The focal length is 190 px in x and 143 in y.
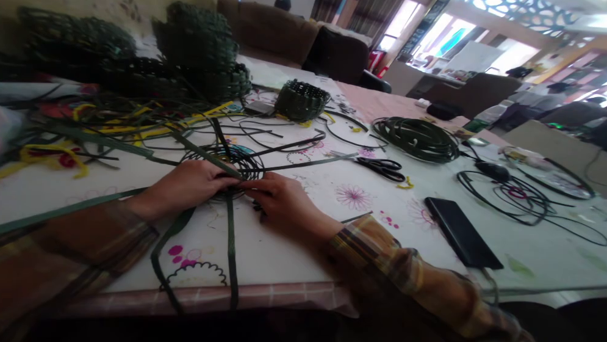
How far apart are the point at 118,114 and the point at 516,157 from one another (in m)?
1.39

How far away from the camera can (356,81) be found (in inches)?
62.27

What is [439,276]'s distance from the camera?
0.24m

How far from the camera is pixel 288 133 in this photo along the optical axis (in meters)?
0.50

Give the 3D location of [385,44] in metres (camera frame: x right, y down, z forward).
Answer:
(2.099, -4.295, 4.661)

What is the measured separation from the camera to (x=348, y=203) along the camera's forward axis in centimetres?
37.1

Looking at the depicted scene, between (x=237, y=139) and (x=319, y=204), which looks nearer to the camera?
(x=319, y=204)

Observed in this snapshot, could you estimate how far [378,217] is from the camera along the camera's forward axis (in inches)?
14.41

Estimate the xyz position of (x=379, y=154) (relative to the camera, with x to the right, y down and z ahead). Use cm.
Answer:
(21.3, -6.3, 54.3)

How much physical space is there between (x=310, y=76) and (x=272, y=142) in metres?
0.80

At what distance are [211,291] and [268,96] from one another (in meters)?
0.69

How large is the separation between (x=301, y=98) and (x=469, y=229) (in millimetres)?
539

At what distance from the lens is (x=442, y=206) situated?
444 millimetres

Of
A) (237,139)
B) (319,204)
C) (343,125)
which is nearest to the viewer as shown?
(319,204)

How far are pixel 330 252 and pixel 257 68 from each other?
92.5 cm

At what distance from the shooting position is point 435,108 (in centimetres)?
103.0

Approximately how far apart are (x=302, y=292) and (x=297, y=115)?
0.50m

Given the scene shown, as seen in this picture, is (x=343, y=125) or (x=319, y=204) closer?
(x=319, y=204)

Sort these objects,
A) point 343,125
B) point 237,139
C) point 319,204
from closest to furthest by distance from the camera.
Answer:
1. point 319,204
2. point 237,139
3. point 343,125

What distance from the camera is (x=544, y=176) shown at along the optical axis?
2.580 ft

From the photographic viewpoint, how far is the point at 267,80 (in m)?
0.69

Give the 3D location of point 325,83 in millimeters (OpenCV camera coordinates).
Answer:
(116, -622, 976)
